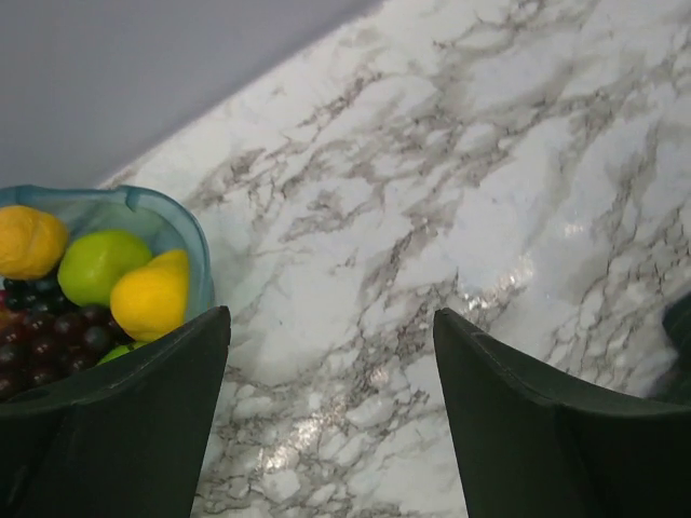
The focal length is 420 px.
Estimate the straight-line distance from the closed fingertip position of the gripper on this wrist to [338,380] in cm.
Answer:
22.4

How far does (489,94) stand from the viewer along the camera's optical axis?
409 millimetres

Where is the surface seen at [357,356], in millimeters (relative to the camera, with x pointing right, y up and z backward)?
(8, -79, -361)

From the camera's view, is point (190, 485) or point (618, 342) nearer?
point (190, 485)

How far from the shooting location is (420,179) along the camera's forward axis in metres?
0.396

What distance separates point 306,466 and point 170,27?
15.17 inches

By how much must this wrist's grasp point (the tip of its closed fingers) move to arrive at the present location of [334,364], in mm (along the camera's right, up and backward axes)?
(-6, -67, -213)

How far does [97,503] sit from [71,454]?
0.050ft

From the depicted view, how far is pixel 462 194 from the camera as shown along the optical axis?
1.268 feet

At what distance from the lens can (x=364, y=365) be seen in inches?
14.12

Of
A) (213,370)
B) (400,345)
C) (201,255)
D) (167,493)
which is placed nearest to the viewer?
(167,493)

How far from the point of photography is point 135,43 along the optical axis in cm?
35.0

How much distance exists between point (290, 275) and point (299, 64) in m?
0.230

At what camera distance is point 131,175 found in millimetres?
439

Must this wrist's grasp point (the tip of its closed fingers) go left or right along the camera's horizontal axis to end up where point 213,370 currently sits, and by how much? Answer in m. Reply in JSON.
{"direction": "left", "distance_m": 0.036}

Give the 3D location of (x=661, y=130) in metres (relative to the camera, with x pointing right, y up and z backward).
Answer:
(0.283, 0.121, -0.378)

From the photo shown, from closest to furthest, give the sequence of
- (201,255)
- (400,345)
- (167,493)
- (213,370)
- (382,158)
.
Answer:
(167,493) < (213,370) < (201,255) < (400,345) < (382,158)

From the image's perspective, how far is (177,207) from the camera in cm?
33.2

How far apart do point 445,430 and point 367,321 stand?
108 mm

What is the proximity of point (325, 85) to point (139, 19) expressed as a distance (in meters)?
0.175

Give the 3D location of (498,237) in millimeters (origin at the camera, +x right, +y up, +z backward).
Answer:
(132, 23, -372)

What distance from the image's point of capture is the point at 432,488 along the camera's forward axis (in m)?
0.328

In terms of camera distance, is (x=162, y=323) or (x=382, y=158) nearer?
(x=162, y=323)

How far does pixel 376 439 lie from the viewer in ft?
1.121

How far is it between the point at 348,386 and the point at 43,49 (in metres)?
0.353

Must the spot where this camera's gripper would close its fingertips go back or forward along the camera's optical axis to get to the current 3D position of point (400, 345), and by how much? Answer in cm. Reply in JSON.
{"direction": "forward", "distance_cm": 21.0}

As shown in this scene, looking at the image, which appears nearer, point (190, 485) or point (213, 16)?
point (190, 485)
